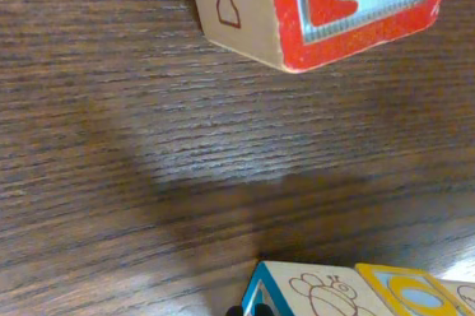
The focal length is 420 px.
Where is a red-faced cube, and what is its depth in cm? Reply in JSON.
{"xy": [298, 7], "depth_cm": 5.5}
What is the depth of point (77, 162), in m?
0.08
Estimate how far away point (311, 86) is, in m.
0.10
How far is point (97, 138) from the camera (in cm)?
8.1
